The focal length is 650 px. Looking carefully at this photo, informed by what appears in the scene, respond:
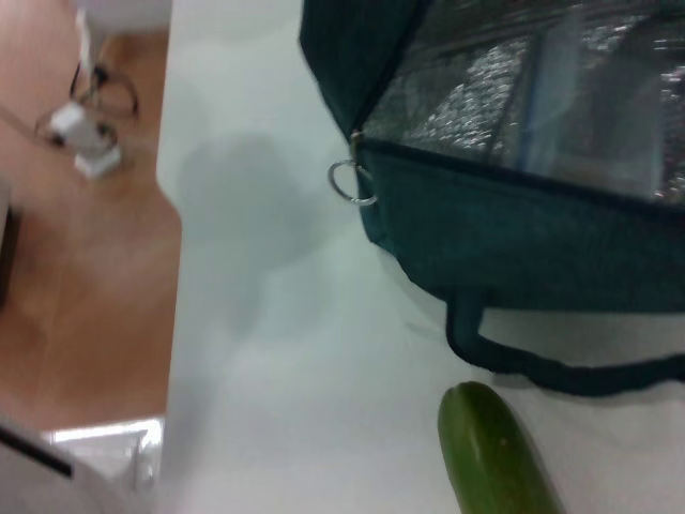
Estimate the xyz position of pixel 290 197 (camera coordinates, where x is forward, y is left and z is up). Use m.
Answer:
(0.448, 0.041, 0.043)

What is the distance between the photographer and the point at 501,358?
347 mm

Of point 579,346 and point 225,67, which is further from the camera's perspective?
point 225,67

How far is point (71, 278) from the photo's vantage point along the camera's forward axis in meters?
1.219

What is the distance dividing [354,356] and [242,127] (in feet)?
0.682

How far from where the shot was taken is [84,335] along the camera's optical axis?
1.150 m

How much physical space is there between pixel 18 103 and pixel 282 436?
1434 millimetres

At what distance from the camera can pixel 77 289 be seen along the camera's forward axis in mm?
1205

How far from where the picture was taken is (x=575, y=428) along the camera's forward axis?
340mm

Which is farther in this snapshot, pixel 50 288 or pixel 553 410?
pixel 50 288

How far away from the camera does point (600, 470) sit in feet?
1.075

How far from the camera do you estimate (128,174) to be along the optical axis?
134.8 cm

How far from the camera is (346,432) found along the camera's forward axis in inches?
14.31

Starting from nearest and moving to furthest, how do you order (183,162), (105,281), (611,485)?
(611,485)
(183,162)
(105,281)

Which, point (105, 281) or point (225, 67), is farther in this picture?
point (105, 281)

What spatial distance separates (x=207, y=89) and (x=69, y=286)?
820 mm

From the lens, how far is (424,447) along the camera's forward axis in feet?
1.148

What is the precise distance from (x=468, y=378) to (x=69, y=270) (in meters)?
1.047

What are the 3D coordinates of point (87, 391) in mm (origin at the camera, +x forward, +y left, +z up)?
(1089, 437, -221)

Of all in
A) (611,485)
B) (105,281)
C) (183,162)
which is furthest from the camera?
(105,281)

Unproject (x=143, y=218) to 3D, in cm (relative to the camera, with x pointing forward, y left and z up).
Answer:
(128.0, 40.4, 7.8)

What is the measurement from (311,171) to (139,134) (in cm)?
105.8

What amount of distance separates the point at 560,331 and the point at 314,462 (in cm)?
15.7
